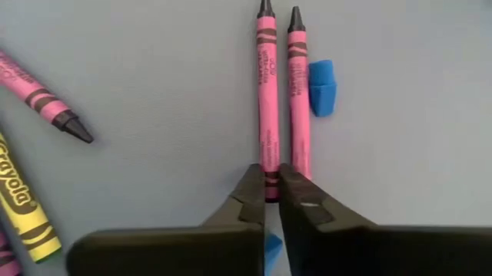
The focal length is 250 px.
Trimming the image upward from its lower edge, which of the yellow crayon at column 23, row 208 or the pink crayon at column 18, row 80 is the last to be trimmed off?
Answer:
the pink crayon
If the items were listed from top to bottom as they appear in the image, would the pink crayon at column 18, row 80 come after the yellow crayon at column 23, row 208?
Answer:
no
